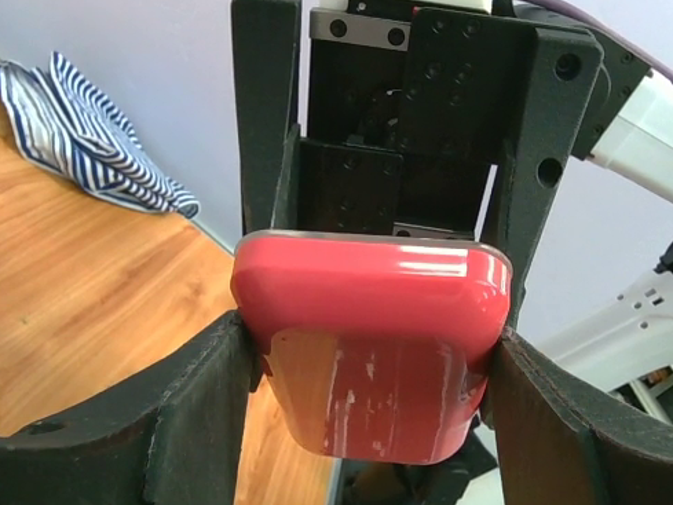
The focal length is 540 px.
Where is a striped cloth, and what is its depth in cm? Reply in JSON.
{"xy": [75, 135], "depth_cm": 52.1}
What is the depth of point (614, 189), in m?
0.68
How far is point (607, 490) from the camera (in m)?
0.07
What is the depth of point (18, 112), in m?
0.51
